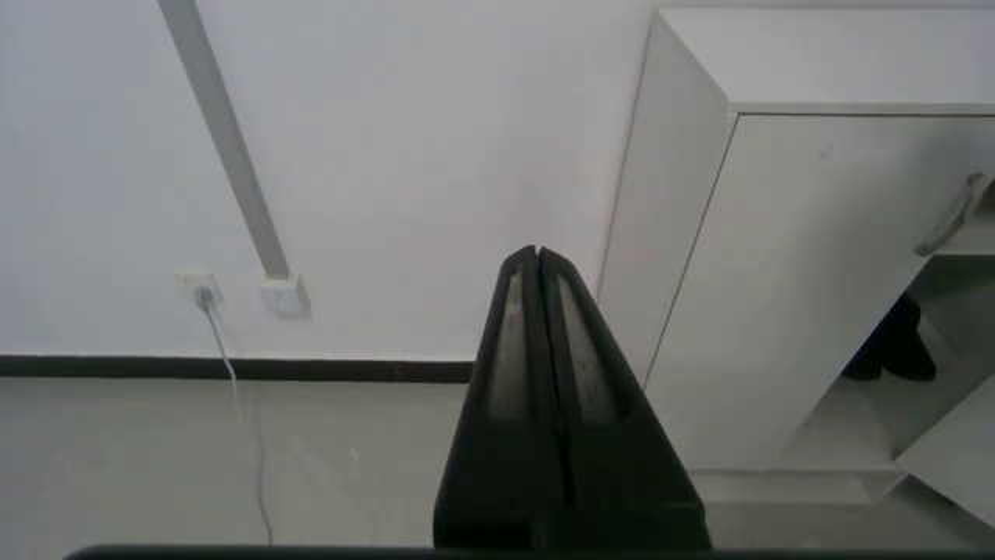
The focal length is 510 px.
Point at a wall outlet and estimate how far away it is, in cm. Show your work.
Position in the image: (285, 296)
Edge pixels: (262, 302), (305, 295)
Span in pixels = √((305 - 262)² + (302 - 295)²) = 44 px
Real span ≈ 7.2 cm
Distance = focal length × real span / span in pixels = 510 × 7.2 / 44 = 83.5 cm
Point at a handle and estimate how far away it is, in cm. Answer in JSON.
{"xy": [930, 246], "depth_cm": 46.2}
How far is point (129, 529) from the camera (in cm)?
84.9
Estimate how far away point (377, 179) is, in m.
0.721
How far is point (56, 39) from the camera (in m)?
0.595
